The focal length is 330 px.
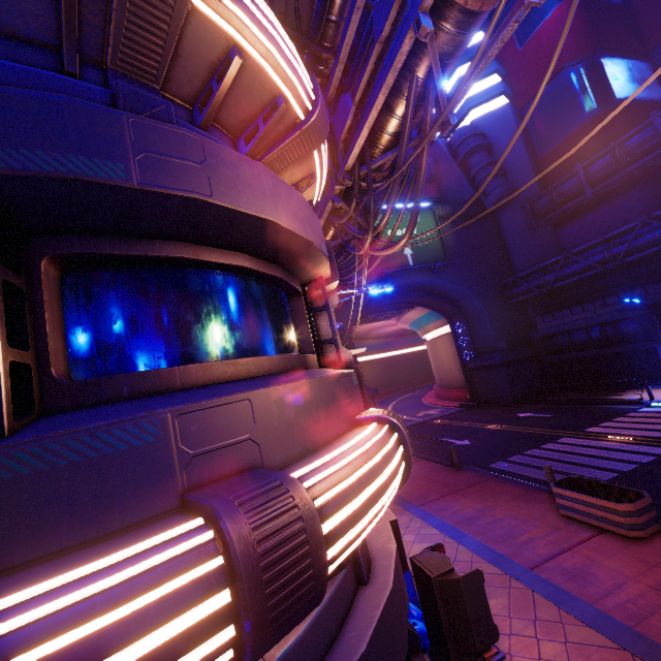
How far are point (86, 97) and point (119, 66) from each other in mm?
579

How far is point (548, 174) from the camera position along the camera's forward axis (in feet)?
99.6

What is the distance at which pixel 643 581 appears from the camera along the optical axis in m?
6.65

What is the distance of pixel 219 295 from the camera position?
11.7 feet

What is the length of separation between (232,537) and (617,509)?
34.3 feet

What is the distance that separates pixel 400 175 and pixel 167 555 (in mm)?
8394

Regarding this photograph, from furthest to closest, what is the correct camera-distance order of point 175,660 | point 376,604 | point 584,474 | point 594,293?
point 594,293, point 584,474, point 376,604, point 175,660

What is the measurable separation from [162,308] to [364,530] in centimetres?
259

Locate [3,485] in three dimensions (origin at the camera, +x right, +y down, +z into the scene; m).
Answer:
(-1.77, 0.84, 1.79)

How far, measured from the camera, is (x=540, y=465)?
14.2 metres

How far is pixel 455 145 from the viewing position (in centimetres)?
3072

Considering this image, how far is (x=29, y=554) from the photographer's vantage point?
177cm

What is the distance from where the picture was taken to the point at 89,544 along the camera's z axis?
188cm

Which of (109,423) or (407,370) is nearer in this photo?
(109,423)

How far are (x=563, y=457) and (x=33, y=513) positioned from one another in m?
18.0

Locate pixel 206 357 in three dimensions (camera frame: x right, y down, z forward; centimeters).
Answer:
(-123, 27, 326)

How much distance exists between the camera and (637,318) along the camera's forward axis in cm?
2238

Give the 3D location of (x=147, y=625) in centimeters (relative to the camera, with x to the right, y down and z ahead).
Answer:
(-79, 127, 142)

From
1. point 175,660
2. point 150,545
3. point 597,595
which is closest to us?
point 175,660

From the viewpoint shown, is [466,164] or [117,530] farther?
[466,164]

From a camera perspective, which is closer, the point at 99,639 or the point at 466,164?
the point at 99,639

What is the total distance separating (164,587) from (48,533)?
877mm

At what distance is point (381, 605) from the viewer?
333 cm
